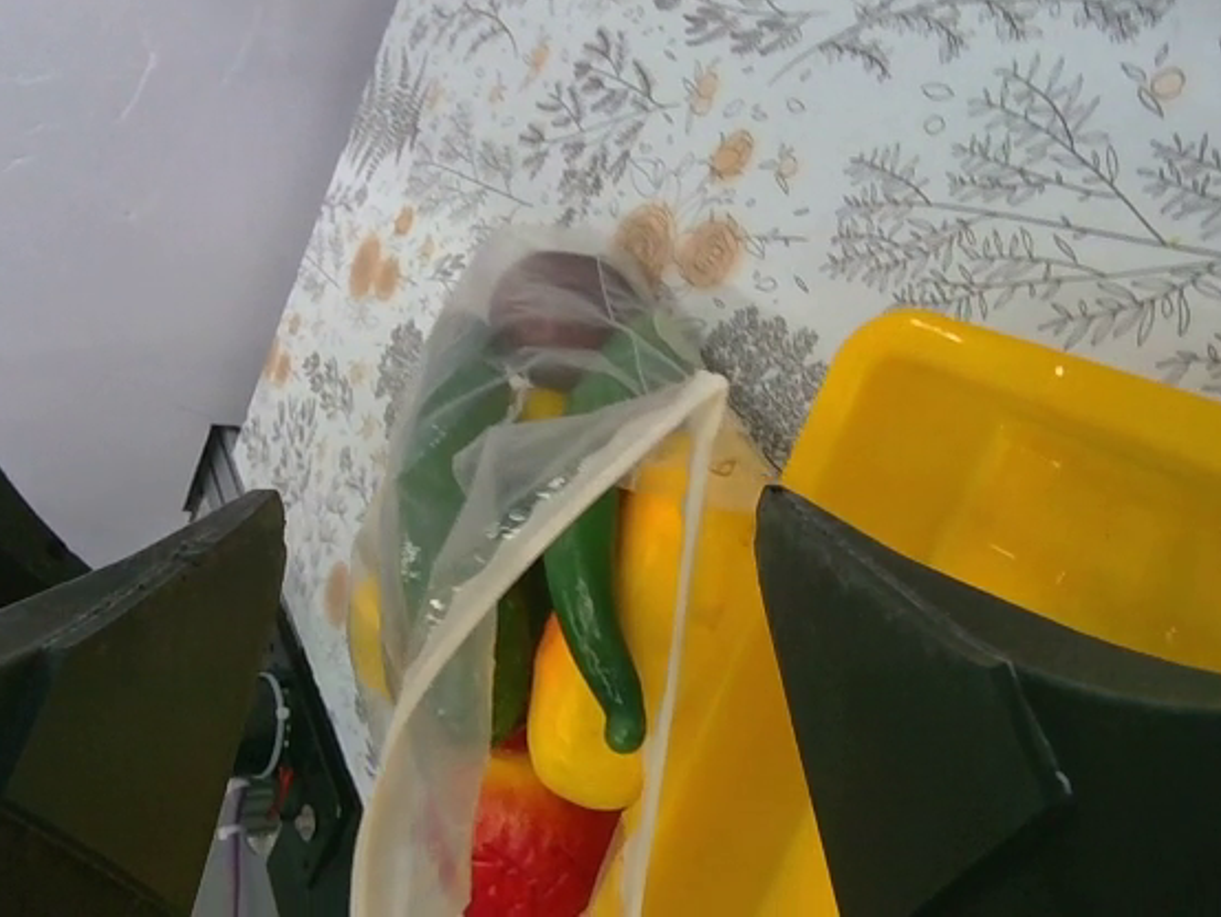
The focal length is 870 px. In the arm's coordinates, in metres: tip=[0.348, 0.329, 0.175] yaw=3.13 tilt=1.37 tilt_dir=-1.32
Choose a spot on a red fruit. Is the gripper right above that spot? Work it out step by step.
Red fruit: pixel (538, 845)
Going straight down, the gripper lands at: (964, 591)
Gap right in the image ≈ -0.113 m
Gap up in the image ≈ -0.068 m
Image right, in the arm's axes = (cos(yaw), sin(yaw)) = (cos(3.13), sin(3.13)) = (-1.000, 0.012)
Image up, in the arm's axes = (-sin(yaw), cos(yaw)) = (-0.012, -1.000)
Move = gap right * image right + gap up * image up = -0.113 * (-1.000, 0.012) + (-0.068) * (-0.012, -1.000) = (0.114, 0.067) m
Target = tip + move = (0.348, 0.329) + (0.114, 0.067) = (0.462, 0.396) m
Distance to move = sqrt(0.114^2 + 0.067^2) = 0.132 m
Lined up (within 0.02 m)? 0.132 >= 0.02, so no
